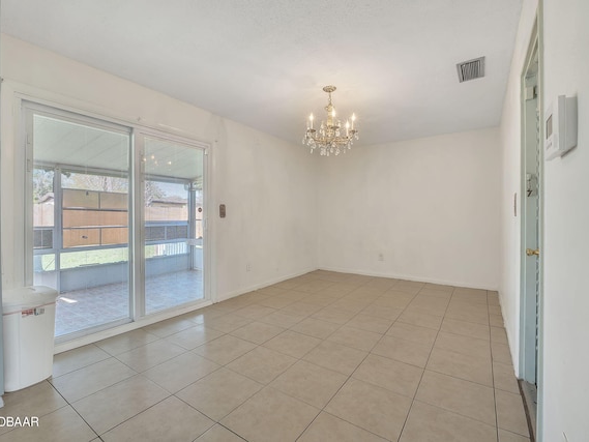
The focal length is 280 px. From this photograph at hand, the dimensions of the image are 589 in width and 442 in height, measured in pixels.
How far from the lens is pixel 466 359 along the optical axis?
2.56 m

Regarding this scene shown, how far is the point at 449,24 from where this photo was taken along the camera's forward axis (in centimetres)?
223

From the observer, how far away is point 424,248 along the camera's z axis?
5.37 m

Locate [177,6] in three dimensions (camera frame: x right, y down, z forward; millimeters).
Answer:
(-849, -1548, 2005)

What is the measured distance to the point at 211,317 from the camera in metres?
3.55

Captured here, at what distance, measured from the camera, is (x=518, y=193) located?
2.31 meters

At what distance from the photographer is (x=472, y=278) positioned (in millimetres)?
4969

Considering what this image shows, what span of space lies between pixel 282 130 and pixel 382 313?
3327 mm

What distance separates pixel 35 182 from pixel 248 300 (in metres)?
2.87

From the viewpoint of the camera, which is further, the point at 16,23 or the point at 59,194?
the point at 59,194

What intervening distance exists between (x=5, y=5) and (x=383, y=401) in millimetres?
3897

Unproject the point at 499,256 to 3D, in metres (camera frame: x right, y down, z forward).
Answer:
(3.32, 0.57, 4.67)

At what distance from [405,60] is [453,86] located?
3.12 ft

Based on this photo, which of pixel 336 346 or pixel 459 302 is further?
pixel 459 302

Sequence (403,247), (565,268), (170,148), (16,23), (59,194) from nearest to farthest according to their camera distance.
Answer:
(565,268), (16,23), (59,194), (170,148), (403,247)

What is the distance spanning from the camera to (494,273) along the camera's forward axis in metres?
4.79

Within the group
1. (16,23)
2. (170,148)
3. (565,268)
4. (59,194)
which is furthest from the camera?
(170,148)

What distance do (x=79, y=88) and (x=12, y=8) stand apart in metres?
0.73

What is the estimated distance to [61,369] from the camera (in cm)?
232

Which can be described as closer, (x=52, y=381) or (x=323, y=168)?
(x=52, y=381)

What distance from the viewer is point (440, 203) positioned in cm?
522

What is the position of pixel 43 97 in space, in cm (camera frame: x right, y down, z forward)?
(-224, -110, 244)

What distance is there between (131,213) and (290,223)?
3.10m
